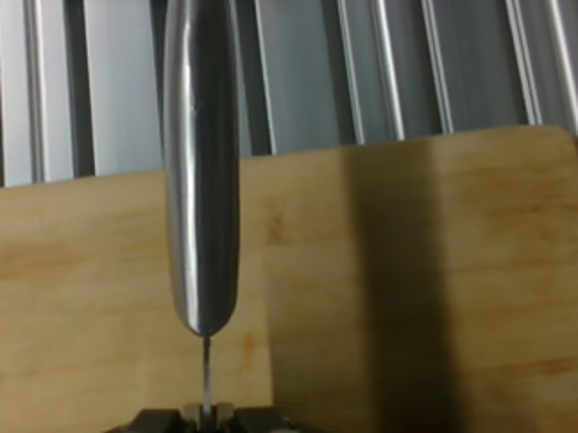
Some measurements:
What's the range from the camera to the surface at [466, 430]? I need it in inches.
12.8 in
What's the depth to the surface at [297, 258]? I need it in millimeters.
333 mm
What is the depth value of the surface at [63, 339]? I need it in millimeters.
318 mm
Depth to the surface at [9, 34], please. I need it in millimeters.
362 mm
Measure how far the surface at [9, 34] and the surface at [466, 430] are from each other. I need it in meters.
0.261 m
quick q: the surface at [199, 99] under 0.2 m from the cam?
yes
